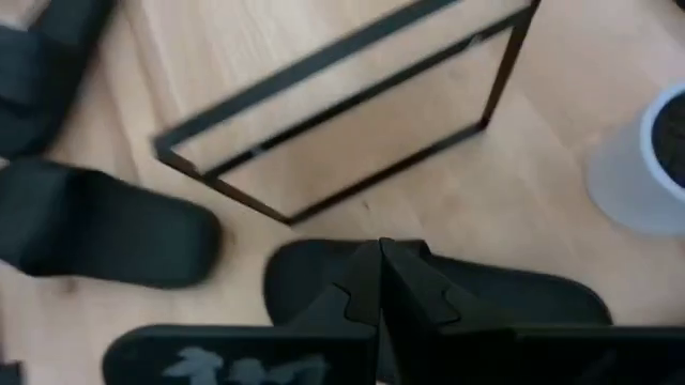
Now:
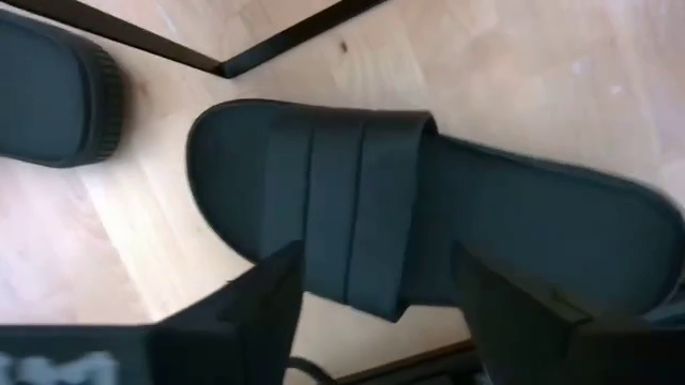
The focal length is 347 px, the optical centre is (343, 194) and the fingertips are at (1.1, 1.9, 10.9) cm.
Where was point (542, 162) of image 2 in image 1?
[503, 272]
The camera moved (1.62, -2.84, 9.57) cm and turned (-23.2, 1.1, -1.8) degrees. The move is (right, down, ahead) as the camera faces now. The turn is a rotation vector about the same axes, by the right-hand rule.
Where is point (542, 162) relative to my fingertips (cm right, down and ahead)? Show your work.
Same point in image 1: (503, 272)
Lens distortion: small
With the camera's turn undone = (503, 272) rotated by (23.2, -1.1, 1.8) degrees = (493, 134)
Shift in x = 493 - 542 = -49 px
Pixels from centre = 493 - 343 = 150 px
Depth = (focal length * move right - pixels from centre * move ahead) / shift = (347 * 1.62 - 150 * 9.57) / (-49) = (562.14 - 1435.5) / (-49) = -873.36 / (-49) = 17.8 cm
Right of the camera = (x - centre x) * depth / focal length = (542 - 343) * 17.8 / 347 = 10.2 cm
Down from the camera = (y - centre y) * depth / focal length = (162 - 194) * 17.8 / 347 = -1.6 cm
From the fingertips = (right, down, depth) - fingertips = (10.2, -1.6, 17.8) - (1.1, 1.9, 10.9) = (9.1, -3.5, 6.9) cm
Would the fingertips close on that exact spot? no
